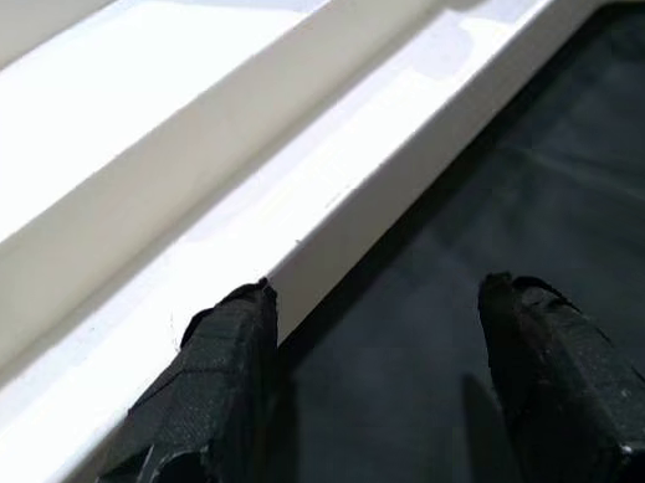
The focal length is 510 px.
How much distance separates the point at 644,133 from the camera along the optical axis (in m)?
0.151

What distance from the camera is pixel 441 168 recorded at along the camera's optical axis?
150 millimetres

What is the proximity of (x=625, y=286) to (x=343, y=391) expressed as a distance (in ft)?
0.245

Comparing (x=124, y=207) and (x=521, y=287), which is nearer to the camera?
(x=521, y=287)

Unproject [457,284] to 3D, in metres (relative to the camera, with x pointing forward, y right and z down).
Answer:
(0.131, 0.036, 0.012)

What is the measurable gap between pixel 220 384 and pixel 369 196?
6.6 cm

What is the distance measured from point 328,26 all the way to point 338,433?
0.141 metres

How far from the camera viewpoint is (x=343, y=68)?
0.633 ft

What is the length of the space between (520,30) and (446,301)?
8.2 centimetres

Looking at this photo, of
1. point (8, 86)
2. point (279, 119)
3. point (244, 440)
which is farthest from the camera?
point (8, 86)

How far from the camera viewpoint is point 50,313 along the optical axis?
0.145 m

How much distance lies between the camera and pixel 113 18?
306mm

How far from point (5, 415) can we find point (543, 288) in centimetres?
13.9

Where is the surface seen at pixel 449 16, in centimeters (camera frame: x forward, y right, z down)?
(20.7, 5.3, -9.4)

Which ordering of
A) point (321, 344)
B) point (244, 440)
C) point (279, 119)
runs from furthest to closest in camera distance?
point (279, 119) → point (321, 344) → point (244, 440)

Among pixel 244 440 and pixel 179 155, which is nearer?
pixel 244 440

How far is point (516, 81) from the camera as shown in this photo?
0.530 ft

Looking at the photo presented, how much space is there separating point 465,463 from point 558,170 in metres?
0.091

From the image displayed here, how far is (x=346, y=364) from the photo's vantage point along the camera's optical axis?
0.401 ft

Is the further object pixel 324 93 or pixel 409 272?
pixel 324 93

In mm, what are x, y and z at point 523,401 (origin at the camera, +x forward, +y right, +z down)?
(77, 32, 25)

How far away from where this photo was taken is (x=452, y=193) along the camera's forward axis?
0.494ft

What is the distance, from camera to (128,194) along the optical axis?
0.149m
